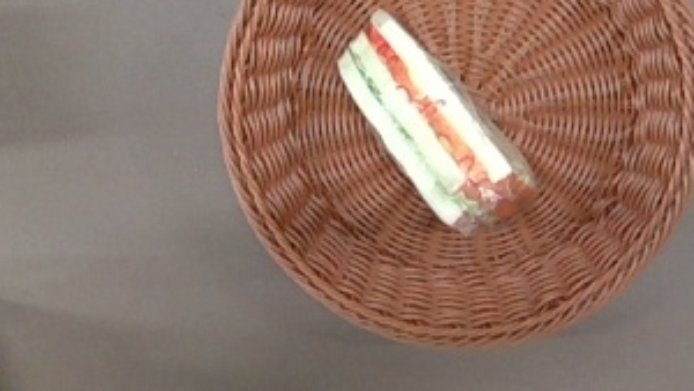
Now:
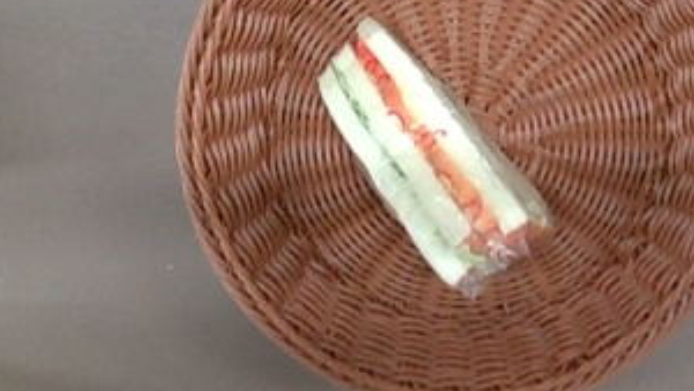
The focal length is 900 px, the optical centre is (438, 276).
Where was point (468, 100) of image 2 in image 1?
[464, 79]
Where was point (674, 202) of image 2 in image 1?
[638, 167]
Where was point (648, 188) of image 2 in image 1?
[617, 156]
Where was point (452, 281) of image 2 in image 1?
[450, 221]
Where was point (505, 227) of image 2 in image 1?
[494, 177]
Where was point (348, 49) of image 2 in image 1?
[362, 36]
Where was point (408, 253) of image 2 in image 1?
[412, 210]
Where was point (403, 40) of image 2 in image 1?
[409, 28]
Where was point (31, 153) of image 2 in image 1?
[90, 126]
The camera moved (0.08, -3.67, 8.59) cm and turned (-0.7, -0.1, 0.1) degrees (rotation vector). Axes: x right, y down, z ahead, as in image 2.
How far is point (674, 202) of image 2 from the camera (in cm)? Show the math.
Same point in image 1: (638, 167)
Lens distortion: small
With the camera's turn undone = (638, 167) rotated by (0.7, 0.1, -0.1) degrees = (640, 155)
Parallax in y = 155 - 202 = -47 px
Pixels from centre = 155 - 276 = -121 px
Depth = (focal length · move down - pixels from centre · move ahead) / parallax = (900 · (-3.67) - (-121) · 8.59) / (-47) = (-3303 - (-1039.39)) / (-47) = -2263.61 / (-47) = 48.2 cm
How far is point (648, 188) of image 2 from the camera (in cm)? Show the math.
Same point in image 1: (617, 156)
Lens distortion: small
With the camera's turn undone = (617, 156) rotated by (0.7, 0.1, -0.1) degrees = (619, 144)
Parallax in y = 144 - 188 = -44 px
Pixels from centre = 144 - 276 = -132 px
Depth = (focal length · move down - pixels from centre · move ahead) / parallax = (900 · (-3.67) - (-132) · 8.59) / (-44) = (-3303 - (-1133.88)) / (-44) = -2169.12 / (-44) = 49.3 cm
